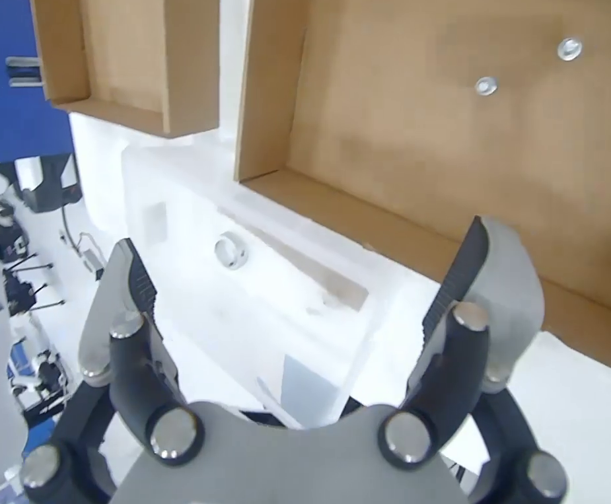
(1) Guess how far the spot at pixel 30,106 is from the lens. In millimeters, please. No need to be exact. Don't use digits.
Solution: one thousand forty-three millimetres
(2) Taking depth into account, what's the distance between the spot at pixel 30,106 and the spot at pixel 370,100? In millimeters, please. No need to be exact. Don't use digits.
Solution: one thousand four hundred six millimetres
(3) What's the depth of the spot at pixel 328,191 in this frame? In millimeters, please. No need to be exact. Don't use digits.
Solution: two hundred ninety millimetres
